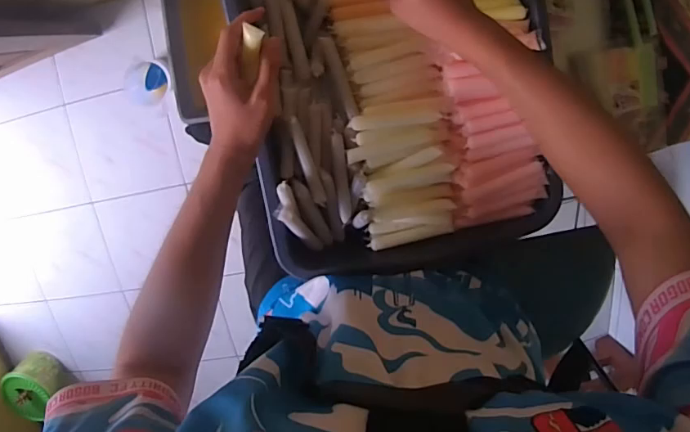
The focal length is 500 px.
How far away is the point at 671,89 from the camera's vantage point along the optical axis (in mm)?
729

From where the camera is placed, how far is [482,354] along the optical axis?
1.422ft

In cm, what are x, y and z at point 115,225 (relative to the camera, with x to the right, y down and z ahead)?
(-69.3, 4.1, 142.0)

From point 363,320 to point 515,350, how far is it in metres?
0.17

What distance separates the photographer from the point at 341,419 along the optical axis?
297mm

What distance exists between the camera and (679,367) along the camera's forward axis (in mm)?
259

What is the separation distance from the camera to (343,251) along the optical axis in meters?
0.63

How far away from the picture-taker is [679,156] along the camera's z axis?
1215 mm

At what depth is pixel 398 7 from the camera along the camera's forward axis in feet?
1.51

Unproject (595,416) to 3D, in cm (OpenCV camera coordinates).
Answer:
(15.0, 12.3, 25.8)

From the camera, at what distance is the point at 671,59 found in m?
0.71

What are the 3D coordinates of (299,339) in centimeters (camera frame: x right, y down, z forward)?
(-4.0, 11.2, 44.3)

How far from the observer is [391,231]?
62.6 centimetres

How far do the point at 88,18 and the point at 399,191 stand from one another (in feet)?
3.31

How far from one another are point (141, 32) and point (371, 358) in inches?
47.01
